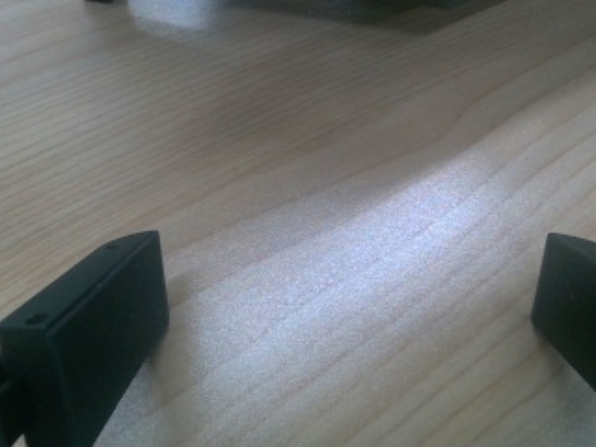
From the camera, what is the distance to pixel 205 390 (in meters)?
0.116

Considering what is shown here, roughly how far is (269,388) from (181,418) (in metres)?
0.025

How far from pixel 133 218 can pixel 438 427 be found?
0.119 meters

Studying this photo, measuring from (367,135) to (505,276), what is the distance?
2.89 inches

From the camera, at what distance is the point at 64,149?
0.541 ft

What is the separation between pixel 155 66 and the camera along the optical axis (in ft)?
0.617

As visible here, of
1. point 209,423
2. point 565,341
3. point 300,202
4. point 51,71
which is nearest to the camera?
point 565,341

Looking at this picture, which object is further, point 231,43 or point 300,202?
point 231,43

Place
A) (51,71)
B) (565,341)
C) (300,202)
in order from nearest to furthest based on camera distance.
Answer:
(565,341) → (300,202) → (51,71)

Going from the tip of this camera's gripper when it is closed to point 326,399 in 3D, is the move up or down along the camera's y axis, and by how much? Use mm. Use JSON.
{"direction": "down", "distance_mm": 42}

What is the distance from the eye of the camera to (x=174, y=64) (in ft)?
0.616

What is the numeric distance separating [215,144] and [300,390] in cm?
9.8

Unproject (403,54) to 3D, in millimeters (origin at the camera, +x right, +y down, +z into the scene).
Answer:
(48, -77, 183)

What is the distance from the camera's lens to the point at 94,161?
0.161 m

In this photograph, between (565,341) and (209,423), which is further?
(209,423)

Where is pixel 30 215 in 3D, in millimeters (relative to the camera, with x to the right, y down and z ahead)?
(-97, -3, 150)

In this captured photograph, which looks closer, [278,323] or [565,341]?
[565,341]

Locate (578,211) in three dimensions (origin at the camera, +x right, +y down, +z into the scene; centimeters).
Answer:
(10.0, -0.4, 13.8)

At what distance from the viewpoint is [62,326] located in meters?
0.064

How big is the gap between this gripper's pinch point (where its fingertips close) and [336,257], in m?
0.022

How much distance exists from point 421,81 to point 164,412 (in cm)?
15.9

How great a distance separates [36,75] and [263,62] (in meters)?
0.104

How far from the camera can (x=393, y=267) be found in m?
0.132

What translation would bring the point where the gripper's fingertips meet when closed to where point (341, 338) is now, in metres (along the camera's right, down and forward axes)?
(-0.001, 0.027, 0.008)

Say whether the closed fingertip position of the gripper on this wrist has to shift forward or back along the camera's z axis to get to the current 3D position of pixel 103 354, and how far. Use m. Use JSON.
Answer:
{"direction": "back", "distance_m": 0.039}

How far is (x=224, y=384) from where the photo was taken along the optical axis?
0.116 metres

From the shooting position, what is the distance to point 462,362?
11.6 centimetres
